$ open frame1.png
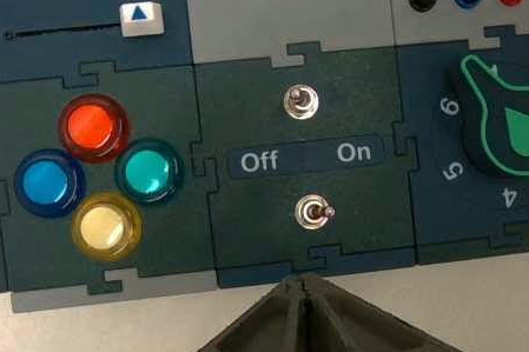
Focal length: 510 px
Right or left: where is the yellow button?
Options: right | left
left
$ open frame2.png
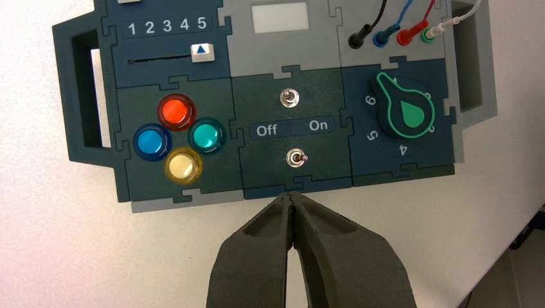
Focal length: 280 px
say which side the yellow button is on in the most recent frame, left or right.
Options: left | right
left
